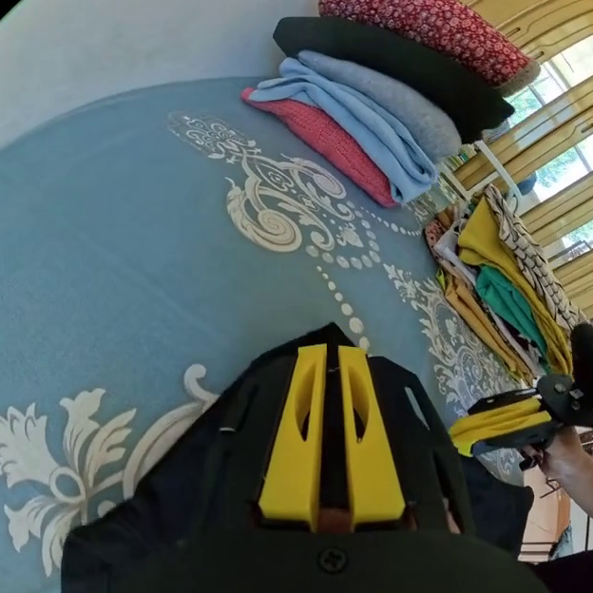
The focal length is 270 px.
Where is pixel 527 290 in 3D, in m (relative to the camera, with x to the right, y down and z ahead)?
(0.334, -0.029, 0.299)

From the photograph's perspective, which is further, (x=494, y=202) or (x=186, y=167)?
(x=494, y=202)

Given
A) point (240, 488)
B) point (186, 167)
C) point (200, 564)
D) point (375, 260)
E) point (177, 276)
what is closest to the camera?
point (200, 564)

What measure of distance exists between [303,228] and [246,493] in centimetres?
26.0

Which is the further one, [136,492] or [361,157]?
[361,157]

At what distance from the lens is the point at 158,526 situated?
0.093 m

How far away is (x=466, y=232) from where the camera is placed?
351mm

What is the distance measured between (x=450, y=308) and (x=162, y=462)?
0.411 metres

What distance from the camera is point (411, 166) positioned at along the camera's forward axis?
327 mm

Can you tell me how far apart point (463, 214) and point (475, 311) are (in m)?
0.194

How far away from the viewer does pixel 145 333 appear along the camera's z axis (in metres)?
0.159

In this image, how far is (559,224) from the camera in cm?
77.7

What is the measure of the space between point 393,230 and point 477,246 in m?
0.129

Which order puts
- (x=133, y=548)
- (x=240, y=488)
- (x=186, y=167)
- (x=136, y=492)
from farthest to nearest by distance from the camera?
(x=186, y=167)
(x=136, y=492)
(x=133, y=548)
(x=240, y=488)

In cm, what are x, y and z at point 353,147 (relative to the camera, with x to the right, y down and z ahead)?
(7.3, -21.8, 35.6)

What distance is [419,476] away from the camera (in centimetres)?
5.5

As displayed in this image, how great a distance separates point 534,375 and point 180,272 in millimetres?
598

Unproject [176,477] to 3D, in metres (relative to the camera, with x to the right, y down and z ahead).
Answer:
(-0.070, 0.092, 0.115)

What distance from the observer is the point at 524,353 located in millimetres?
367

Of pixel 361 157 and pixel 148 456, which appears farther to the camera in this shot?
pixel 361 157

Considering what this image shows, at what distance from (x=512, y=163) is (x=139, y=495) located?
128.2 cm

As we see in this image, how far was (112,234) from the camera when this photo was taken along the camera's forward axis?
179mm

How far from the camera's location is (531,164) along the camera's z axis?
2.324 feet
